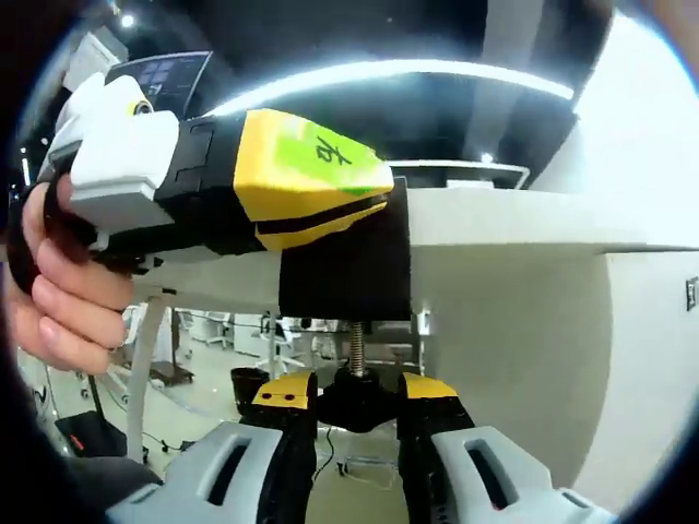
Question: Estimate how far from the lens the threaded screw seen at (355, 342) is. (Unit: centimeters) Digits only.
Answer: 9.6

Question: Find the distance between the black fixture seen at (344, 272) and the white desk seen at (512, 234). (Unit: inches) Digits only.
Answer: 2.6

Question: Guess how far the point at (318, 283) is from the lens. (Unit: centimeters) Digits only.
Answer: 8.2

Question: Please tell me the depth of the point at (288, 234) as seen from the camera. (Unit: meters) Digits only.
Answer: 0.072

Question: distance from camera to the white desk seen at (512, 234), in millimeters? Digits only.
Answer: 75

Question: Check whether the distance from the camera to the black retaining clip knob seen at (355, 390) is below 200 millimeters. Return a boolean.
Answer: True

